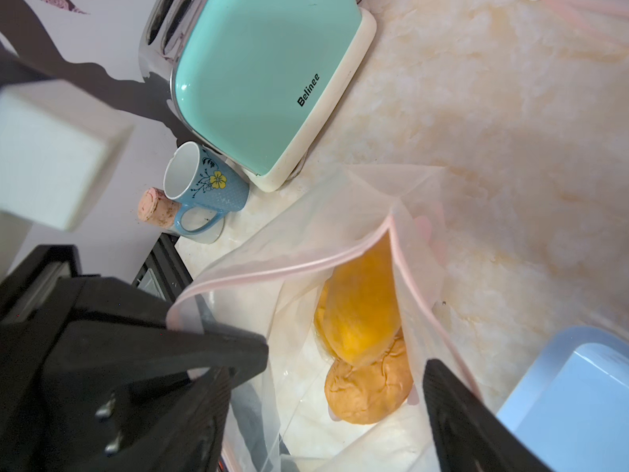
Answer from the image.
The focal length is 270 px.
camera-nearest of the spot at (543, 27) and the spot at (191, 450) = spot at (191, 450)
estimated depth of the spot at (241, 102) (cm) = 30.0
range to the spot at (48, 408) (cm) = 9.1
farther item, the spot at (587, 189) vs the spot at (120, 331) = spot at (587, 189)
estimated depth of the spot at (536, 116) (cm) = 24.2
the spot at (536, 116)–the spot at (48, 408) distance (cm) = 37.0
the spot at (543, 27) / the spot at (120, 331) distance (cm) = 41.7
